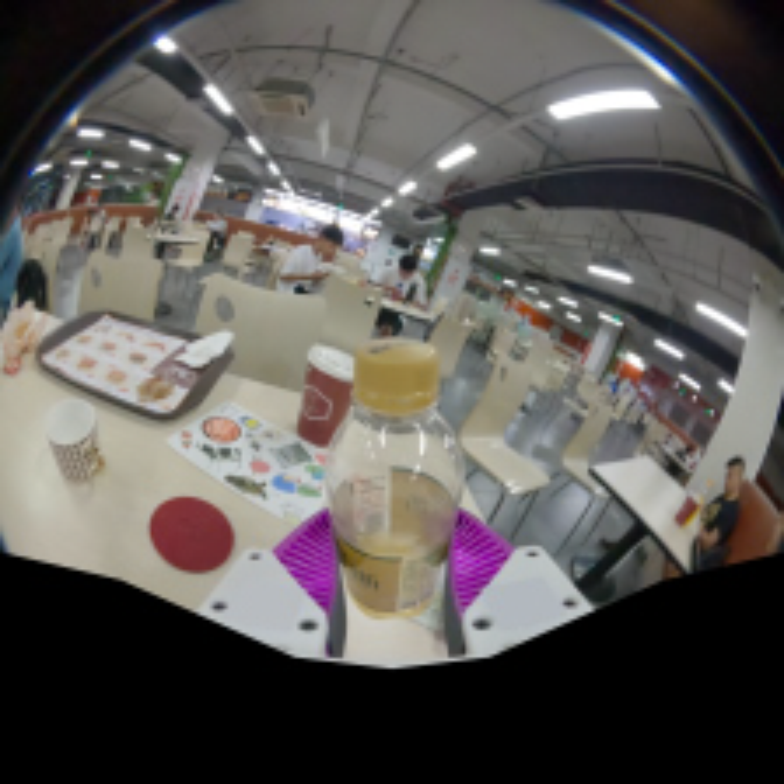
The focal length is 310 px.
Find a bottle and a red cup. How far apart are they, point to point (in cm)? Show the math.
Bottle: pixel (397, 474), depth ≈ 9.2 cm
Red cup: pixel (327, 397), depth ≈ 39.6 cm
Gap in the image plane ≈ 9.0 cm
Depth gap = 39.6 - 9.2 = 30.4 cm
Distance = sqrt(gap in the image plane^2 + depth gap^2) = sqrt(9.0^2 + 30.4^2) = 31.7 cm
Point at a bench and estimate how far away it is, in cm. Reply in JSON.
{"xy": [211, 491], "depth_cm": 27.6}
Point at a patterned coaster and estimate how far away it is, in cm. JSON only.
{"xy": [194, 533], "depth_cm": 21.9}
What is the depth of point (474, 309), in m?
6.664
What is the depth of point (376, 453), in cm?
9.3
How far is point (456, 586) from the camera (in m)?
0.079
